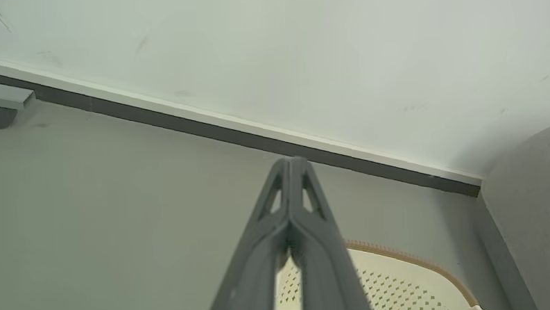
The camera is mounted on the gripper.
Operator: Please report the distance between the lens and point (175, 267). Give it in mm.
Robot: About 542 millimetres.
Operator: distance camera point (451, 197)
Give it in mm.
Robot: About 853 millimetres.
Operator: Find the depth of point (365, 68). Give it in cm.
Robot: About 67.0 centimetres.
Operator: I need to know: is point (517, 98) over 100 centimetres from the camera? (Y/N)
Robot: N.
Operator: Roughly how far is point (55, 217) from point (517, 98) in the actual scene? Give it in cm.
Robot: About 92.7 centimetres.
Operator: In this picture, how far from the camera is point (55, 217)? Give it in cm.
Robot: About 54.7 centimetres.
